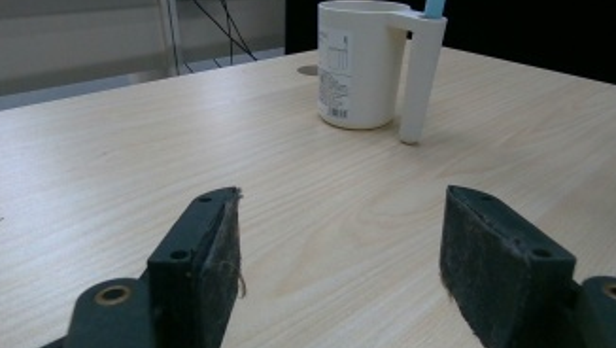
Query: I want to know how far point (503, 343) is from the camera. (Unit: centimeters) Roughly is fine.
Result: 7
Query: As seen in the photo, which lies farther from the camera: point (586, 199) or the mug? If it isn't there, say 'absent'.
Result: mug
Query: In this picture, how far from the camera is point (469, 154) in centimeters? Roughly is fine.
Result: 33
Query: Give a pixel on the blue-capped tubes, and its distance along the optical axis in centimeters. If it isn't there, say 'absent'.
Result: absent
